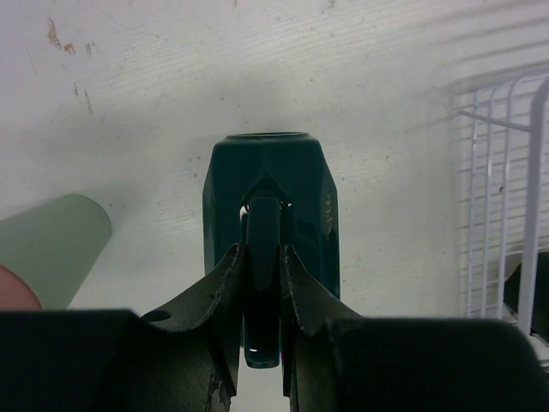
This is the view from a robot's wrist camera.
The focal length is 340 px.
**Question:** The teal mug seen at (265, 167) or the point at (451, 113), which one's closer?
**Answer:** Of the point at (451, 113) and the teal mug seen at (265, 167), the shallower in depth is the teal mug seen at (265, 167).

**Question:** The point at (272, 282) or the point at (453, 51), which one's closer?
**Answer:** Of the point at (453, 51) and the point at (272, 282), the shallower in depth is the point at (272, 282).

**Question:** The point at (468, 33) or the point at (293, 232), which one's closer?
**Answer:** Of the point at (293, 232) and the point at (468, 33), the shallower in depth is the point at (293, 232).

